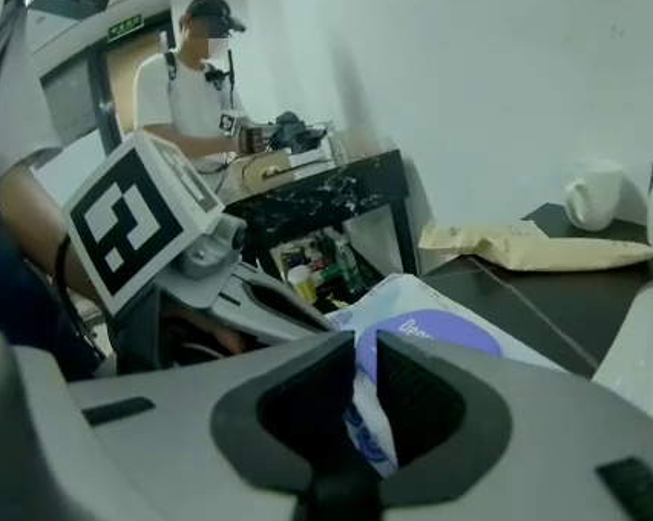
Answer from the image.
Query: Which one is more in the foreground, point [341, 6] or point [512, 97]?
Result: point [512, 97]
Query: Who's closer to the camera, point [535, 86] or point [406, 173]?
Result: point [535, 86]
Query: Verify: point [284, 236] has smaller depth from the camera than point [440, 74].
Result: no
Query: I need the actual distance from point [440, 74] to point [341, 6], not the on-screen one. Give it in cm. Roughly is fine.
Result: about 51 cm
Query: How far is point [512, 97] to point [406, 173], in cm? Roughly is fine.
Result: about 39 cm
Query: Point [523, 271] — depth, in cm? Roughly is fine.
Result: about 19 cm
